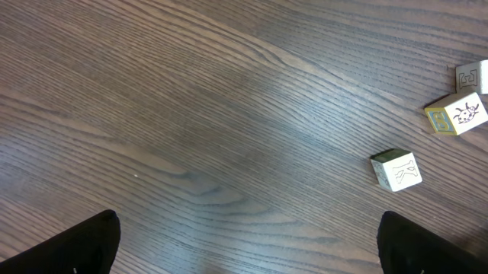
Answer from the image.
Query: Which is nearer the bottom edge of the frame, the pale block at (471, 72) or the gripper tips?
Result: The gripper tips
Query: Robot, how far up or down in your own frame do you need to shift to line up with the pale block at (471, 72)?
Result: Up: 2.5 centimeters
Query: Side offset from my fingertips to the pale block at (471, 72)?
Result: Right: 21.4 centimeters
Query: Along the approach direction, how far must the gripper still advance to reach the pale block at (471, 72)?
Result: 16.5 centimeters
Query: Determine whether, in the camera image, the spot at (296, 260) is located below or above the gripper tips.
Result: Below
